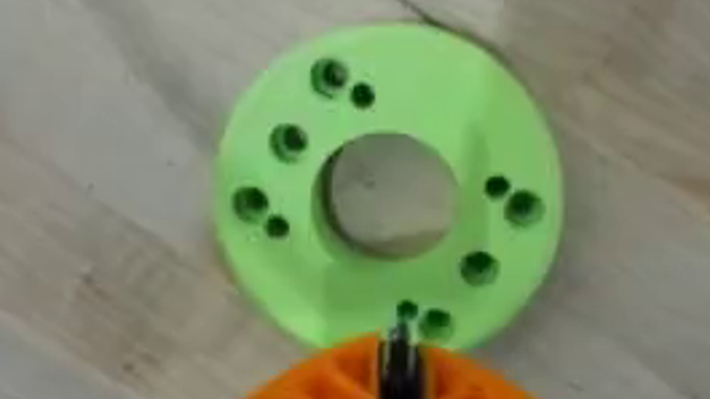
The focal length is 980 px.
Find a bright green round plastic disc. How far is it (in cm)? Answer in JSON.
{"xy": [403, 78], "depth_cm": 23.7}
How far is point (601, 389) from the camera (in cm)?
28.4
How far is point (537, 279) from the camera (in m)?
0.252
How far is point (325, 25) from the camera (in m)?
0.253
